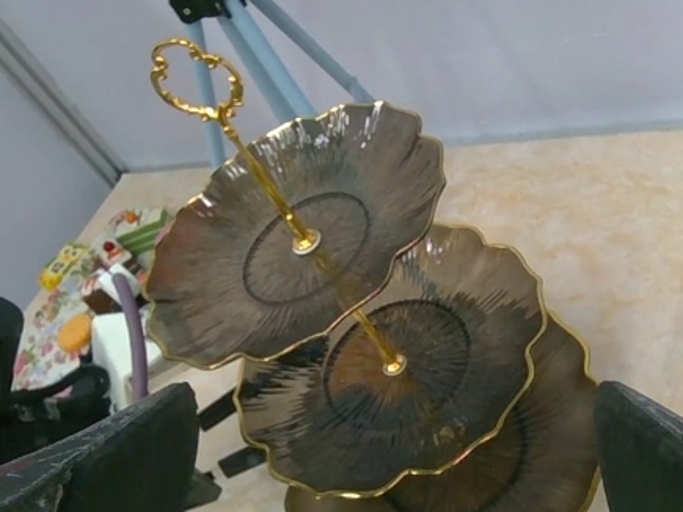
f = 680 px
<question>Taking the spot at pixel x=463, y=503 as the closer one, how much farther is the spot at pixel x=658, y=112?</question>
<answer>Approximately 19.6 centimeters.</answer>
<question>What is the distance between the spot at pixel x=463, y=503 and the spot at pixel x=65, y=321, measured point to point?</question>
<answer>approx 56.1 centimeters</answer>
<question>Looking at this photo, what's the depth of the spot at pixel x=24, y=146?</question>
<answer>It's roughly 96.8 centimeters from the lens.</answer>
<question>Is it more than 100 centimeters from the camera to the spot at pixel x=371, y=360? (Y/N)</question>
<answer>N</answer>
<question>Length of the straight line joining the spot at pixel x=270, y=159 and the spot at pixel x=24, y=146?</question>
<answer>They're about 69.3 centimeters apart.</answer>
